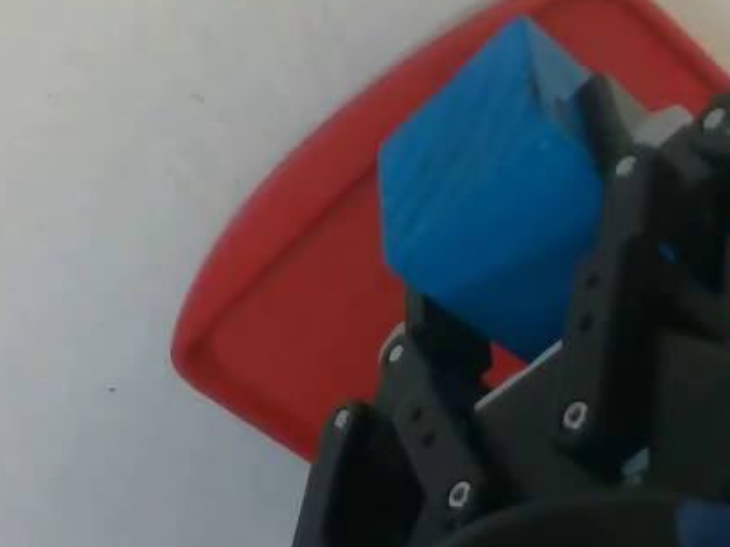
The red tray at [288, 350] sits 48.7 centimeters from the camera.
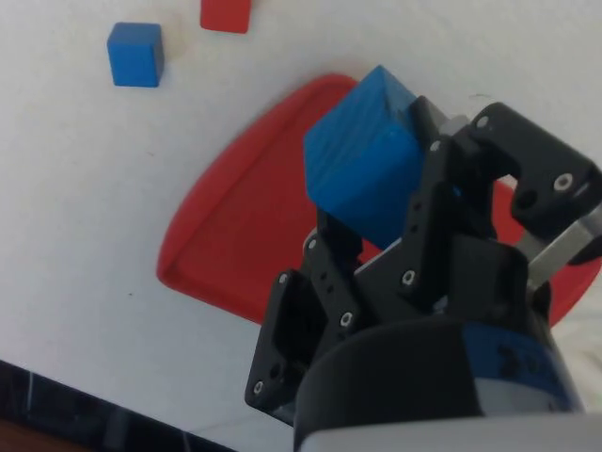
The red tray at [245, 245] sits 51.0 centimeters from the camera.
